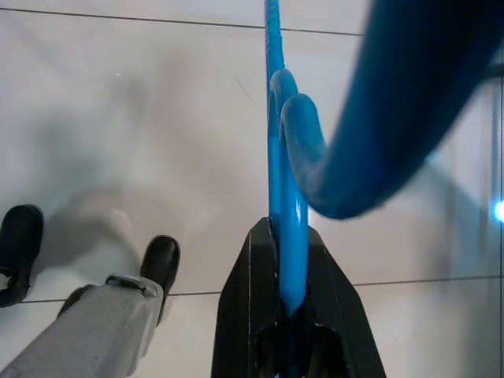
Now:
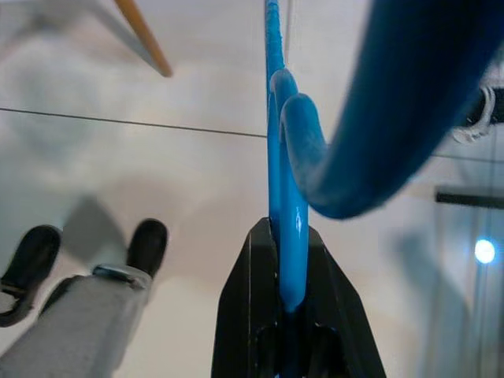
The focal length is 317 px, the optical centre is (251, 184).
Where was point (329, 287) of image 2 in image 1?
on the gripper
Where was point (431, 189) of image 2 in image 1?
hidden
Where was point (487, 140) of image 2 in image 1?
hidden
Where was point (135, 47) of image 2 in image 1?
out of view
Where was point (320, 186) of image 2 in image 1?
on the gripper
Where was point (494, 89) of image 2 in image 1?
out of view
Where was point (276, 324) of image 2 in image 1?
on the gripper
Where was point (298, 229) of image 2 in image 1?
moved
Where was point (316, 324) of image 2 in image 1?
on the gripper
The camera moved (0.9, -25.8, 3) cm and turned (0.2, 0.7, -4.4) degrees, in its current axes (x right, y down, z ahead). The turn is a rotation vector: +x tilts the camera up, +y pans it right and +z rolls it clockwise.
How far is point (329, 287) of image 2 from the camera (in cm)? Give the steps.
Match in image 1: it moves with the camera, so can't triangulate
Depth ≈ 7.0 cm
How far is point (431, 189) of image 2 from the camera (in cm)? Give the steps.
Match in image 1: hidden, so can't triangulate
Depth ≈ 81.0 cm
